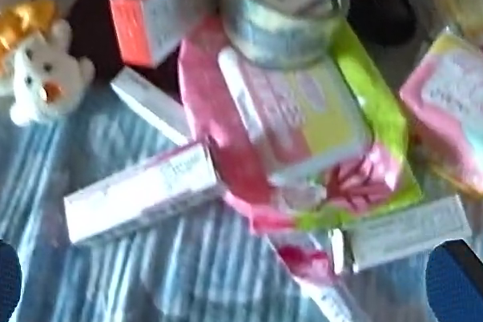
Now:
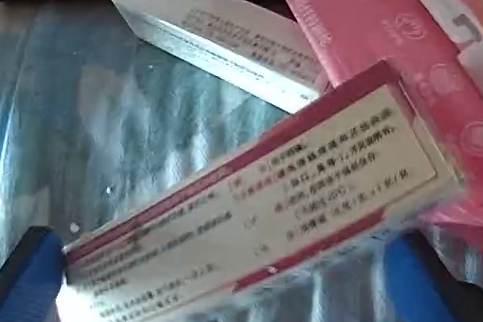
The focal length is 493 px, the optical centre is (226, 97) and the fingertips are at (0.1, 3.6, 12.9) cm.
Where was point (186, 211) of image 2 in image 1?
[127, 182]
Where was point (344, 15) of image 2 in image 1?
[203, 111]
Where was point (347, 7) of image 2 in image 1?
[205, 107]
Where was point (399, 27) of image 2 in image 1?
[225, 119]
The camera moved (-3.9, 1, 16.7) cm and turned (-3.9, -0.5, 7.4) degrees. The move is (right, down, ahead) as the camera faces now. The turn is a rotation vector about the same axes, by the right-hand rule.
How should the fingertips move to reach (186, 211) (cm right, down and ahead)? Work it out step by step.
In image 1: (127, 182)
Lens distortion: small
Without the rotation = (127, 182) rotated by (3.9, 0.5, -7.4) degrees = (142, 159)
Parallax in y = 159 - 211 = -52 px
Pixels from centre = 159 - 97 = 62 px
Depth = (focal length × move down - pixels from centre × move ahead) / parallax = (493 × 1 - 62 × 16.7) / (-52) = (493 - 1035.4) / (-52) = -542.4 / (-52) = 10.4 cm
Right of the camera = (x - centre x) × depth / focal length = (186 - 226) × 10.4 / 493 = -0.8 cm
Down from the camera = (y - centre y) × depth / focal length = (211 - 97) × 10.4 / 493 = 2.4 cm
From the fingertips = (right, down, depth) - fingertips = (-0.8, 2.4, 10.4) - (0.1, 3.6, 12.9) = (-0.9, -1.2, -2.5) cm
Between the fingers? maybe
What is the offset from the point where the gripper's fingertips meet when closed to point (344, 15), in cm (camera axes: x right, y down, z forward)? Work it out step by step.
In image 1: (203, 111)
Lens distortion: small
Without the rotation = (203, 111) rotated by (3.9, 0.5, -7.4) degrees = (207, 80)
Parallax in x = 207 - 344 = -137 px
Pixels from centre = 207 - 226 = -19 px
Depth = (focal length × move right - pixels from centre × move ahead) / parallax = (493 × (-3.9) - (-19) × 16.7) / (-137) = (-1922.7 - (-317.3)) / (-137) = -1605.4 / (-137) = 11.7 cm
Right of the camera = (x - centre x) × depth / focal length = (344 - 226) × 11.7 / 493 = 2.8 cm
Down from the camera = (y - centre y) × depth / focal length = (15 - 97) × 11.7 / 493 = -1.9 cm
From the fingertips = (right, down, depth) - fingertips = (2.8, -1.9, 11.7) - (0.1, 3.6, 12.9) = (2.7, -5.5, -1.2) cm
Between the fingers? no
